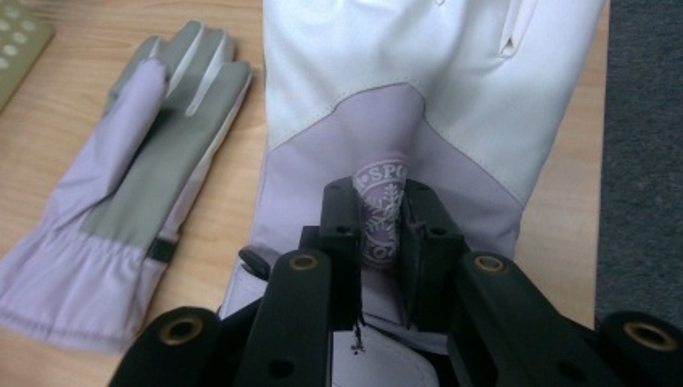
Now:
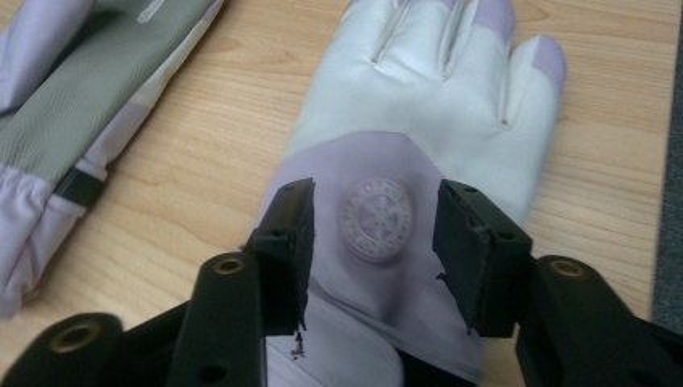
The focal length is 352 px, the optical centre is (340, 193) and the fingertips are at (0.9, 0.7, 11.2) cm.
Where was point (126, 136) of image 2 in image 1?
[188, 205]
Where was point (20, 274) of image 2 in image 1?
[134, 319]
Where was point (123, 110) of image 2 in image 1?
[186, 187]
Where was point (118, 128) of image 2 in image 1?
[184, 200]
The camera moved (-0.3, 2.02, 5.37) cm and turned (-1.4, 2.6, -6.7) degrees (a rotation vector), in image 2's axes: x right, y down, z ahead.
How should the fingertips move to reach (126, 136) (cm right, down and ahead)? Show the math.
Match in image 1: (188, 205)
Lens distortion: small
Corrected for the turn = (188, 205) rotated by (1.4, -2.6, 6.7) degrees = (169, 177)
Shift in x = 169 − 126 = 43 px
Pixels from centre = 169 − 340 = -171 px
Depth = (focal length × move right − pixels from centre × move ahead) / shift = (352 × (-0.3) − (-171) × 5.37) / 43 = (-105.6 − (-918.27)) / 43 = 812.67 / 43 = 18.9 cm
Right of the camera = (x − centre x) × depth / focal length = (126 − 340) × 18.9 / 352 = -11.5 cm
Down from the camera = (y − centre y) × depth / focal length = (136 − 193) × 18.9 / 352 = -3.1 cm
From the fingertips = (right, down, depth) − fingertips = (-11.5, -3.1, 18.9) − (0.9, 0.7, 11.2) = (-12.4, -3.8, 7.7) cm
Between the fingers? no
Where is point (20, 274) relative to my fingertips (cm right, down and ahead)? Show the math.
Match in image 1: (134, 319)
Lens distortion: small
Corrected for the turn = (134, 319) rotated by (1.4, -2.6, 6.7) degrees = (100, 287)
Shift in x = 100 − 20 = 80 px
Pixels from centre = 100 − 340 = -240 px
Depth = (focal length × move right − pixels from centre × move ahead) / shift = (352 × (-0.3) − (-240) × 5.37) / 80 = (-105.6 − (-1288.8)) / 80 = 1183.2 / 80 = 14.8 cm
Right of the camera ≈ -13.6 cm
Down from the camera ≈ 3.5 cm
From the fingertips = (right, down, depth) − fingertips = (-13.6, 3.5, 14.8) − (0.9, 0.7, 11.2) = (-14.5, 2.8, 3.6) cm
Between the fingers? no
